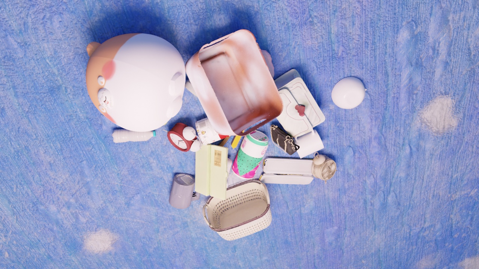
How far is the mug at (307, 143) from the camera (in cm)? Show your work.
Edge pixels: (296, 151), (321, 139)
Actual size ~ 9.6 cm
Size in pixels = sqrt((321 - 296)**2 + (151 - 139)**2) = 28 px
Focal length ~ 340 px
Distance = focal length * actual size / size in pixels = 340 * 9.6 / 28 = 116.6 cm
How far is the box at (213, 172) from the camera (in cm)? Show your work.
Edge pixels: (212, 144), (211, 196)
Actual size ~ 17.8 cm
Size in pixels = sqrt((212 - 211)**2 + (196 - 144)**2) = 52 px
Distance = focal length * actual size / size in pixels = 340 * 17.8 / 52 = 116.4 cm
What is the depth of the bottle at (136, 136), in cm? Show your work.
Edge pixels: (112, 136), (155, 136)
Actual size ~ 14.3 cm
Size in pixels = 155 - 112 = 43 px
Distance = focal length * actual size / size in pixels = 340 * 14.3 / 43 = 113.1 cm
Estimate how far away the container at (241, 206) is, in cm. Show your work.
Edge pixels: (205, 222), (269, 199)
Actual size ~ 25.5 cm
Size in pixels = sqrt((269 - 205)**2 + (222 - 199)**2) = 68 px
Distance = focal length * actual size / size in pixels = 340 * 25.5 / 68 = 127.5 cm
